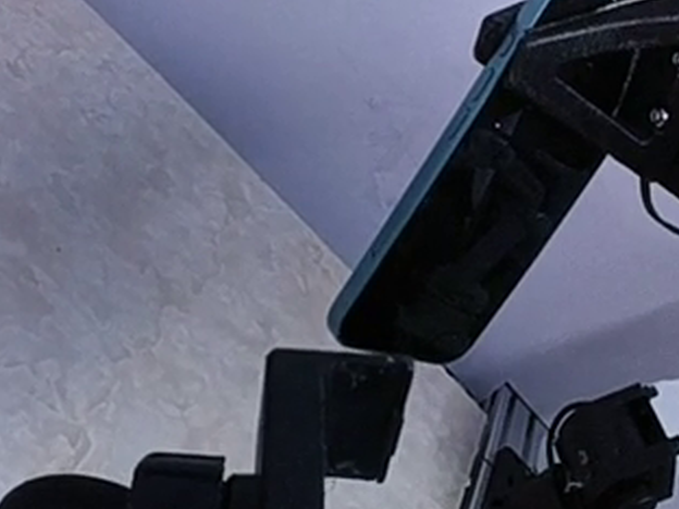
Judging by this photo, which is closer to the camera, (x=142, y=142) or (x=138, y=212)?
(x=138, y=212)

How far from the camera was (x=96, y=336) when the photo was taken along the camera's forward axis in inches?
16.08

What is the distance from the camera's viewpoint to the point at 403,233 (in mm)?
241

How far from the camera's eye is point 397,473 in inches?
20.51

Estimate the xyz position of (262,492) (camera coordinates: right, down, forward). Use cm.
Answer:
(-1.0, 3.2, 9.8)

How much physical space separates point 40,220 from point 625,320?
0.531m

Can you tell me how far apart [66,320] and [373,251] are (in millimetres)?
224

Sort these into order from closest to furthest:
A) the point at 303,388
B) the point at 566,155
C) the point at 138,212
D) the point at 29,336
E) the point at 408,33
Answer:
the point at 303,388, the point at 566,155, the point at 29,336, the point at 138,212, the point at 408,33

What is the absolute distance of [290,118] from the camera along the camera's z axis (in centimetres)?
74.6

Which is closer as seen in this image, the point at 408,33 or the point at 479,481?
the point at 479,481

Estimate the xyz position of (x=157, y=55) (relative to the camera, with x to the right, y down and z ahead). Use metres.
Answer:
(-0.186, -0.209, 0.769)

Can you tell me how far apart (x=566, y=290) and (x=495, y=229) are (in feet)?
1.602

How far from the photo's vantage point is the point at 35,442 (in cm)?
33.1

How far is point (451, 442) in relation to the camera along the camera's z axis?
609 millimetres

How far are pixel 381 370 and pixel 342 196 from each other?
2.079 ft

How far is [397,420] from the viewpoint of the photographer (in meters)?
0.128

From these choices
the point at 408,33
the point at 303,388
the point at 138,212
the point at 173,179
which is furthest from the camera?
the point at 408,33

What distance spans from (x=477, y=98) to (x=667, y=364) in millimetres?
570

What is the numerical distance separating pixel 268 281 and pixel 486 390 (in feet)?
0.978

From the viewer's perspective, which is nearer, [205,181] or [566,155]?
[566,155]

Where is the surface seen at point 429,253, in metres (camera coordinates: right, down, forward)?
(0.029, 0.000, 0.249)

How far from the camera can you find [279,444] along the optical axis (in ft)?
0.346

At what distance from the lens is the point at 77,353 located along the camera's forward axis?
1.280ft
